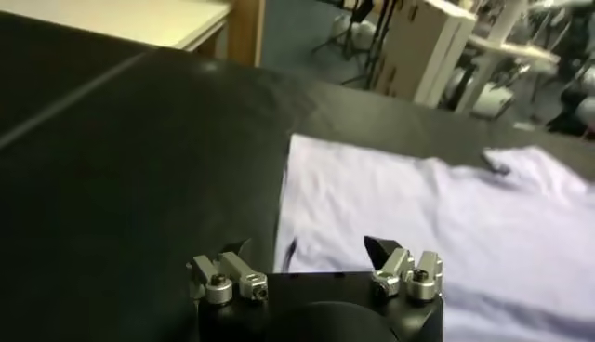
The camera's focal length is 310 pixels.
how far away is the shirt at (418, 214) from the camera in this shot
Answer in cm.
Around 36.1 centimetres.
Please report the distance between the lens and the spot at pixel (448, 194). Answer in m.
Roughly 0.401 metres.
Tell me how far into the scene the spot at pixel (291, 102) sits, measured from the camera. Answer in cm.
52.4 centimetres, roughly.
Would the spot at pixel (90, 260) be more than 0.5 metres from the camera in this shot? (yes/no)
No
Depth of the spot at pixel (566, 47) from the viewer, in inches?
156.9 inches, roughly.
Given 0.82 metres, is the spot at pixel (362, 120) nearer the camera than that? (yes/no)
Yes
